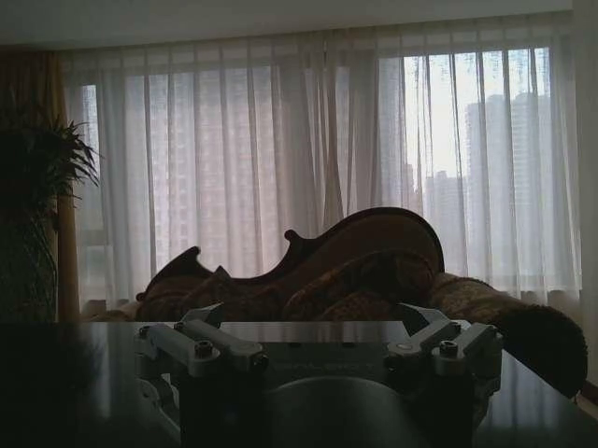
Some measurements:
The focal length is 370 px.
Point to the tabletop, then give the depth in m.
(75,372), 0.55 m
